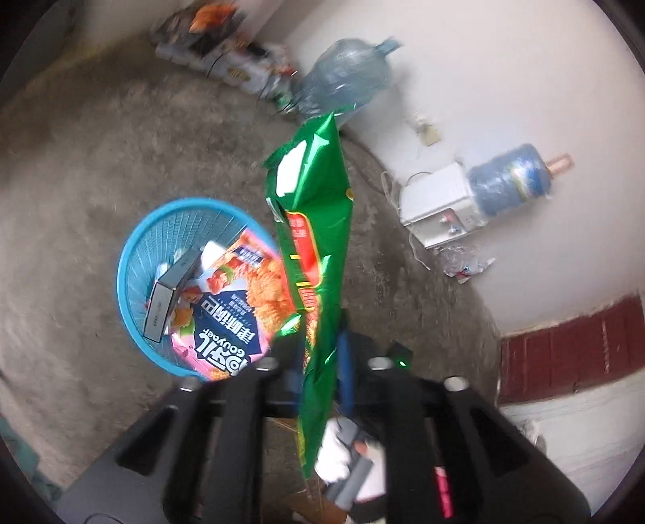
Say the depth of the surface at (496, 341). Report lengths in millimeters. About 2063 mm.
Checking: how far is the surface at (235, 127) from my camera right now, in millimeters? About 667 mm.
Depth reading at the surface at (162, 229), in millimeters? About 301 mm.
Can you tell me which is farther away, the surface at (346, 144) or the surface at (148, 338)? The surface at (346, 144).
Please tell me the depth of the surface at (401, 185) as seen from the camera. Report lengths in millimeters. About 1275 mm.
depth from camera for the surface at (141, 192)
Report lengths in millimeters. About 442 mm.
